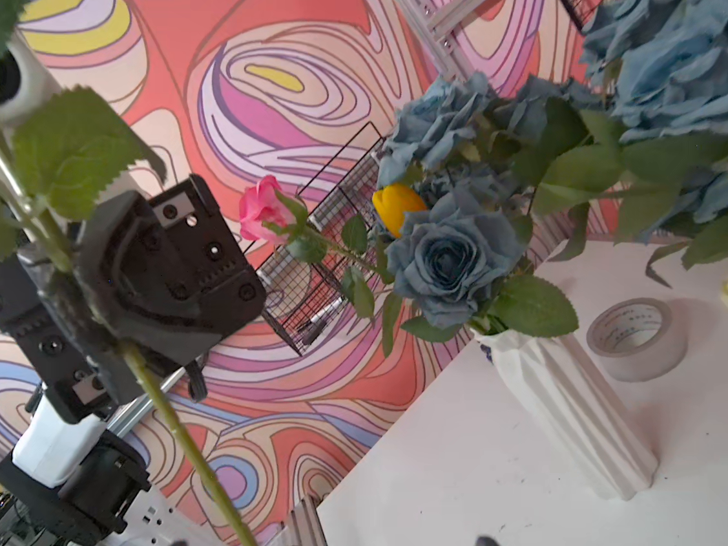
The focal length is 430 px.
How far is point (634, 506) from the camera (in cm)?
45.7
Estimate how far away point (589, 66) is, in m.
0.263
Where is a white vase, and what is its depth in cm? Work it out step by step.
Location: (551, 375)
Edge pixels: (541, 427), (605, 380)
Size in the image = √((605 − 541)² + (427 − 380)²) = 79 px
Physical size ≈ 7.7 cm
Depth = focal length × physical size / size in the image = 430 × 7.7 / 79 = 41.9 cm
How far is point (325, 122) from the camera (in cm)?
76.6
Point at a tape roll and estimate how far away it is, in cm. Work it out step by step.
Location: (634, 324)
Edge pixels: (614, 305), (660, 374)
Size in the image = √((660 − 614)² + (374 − 305)²) = 83 px
Physical size ≈ 10.6 cm
Depth = focal length × physical size / size in the image = 430 × 10.6 / 83 = 54.9 cm
